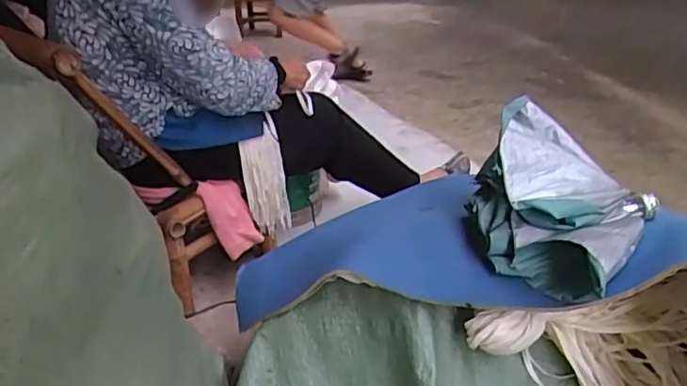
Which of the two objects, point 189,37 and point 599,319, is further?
point 189,37

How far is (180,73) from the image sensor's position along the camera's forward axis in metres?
1.003

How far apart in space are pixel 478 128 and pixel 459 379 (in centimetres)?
144.6

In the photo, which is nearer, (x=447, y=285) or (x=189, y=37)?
(x=447, y=285)

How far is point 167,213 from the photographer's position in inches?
45.19

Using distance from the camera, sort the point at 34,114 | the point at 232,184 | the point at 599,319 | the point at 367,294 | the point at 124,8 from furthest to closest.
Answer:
the point at 232,184 → the point at 124,8 → the point at 367,294 → the point at 599,319 → the point at 34,114

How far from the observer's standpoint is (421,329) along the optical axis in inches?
32.53

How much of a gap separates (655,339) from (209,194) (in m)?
0.798

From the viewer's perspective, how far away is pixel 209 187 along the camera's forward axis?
116.9 centimetres

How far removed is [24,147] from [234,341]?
695 mm

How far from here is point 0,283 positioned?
1.485 ft

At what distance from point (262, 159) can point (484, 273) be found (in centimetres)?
54.8

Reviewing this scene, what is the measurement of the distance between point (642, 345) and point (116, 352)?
2.075 ft

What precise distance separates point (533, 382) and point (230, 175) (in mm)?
672

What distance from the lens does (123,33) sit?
974 mm

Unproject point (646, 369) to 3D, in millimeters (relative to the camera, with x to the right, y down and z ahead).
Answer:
(389, 227, 771)

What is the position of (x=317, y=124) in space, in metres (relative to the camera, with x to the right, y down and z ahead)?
(-0.058, -0.153, 1.340)

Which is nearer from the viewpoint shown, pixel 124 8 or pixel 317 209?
pixel 124 8

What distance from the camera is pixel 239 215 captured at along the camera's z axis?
1222 millimetres

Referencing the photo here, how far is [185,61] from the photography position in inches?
39.08

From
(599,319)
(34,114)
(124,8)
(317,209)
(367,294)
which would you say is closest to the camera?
(34,114)

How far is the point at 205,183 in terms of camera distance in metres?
1.159

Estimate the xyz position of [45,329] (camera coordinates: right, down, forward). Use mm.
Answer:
(-238, 109, 478)
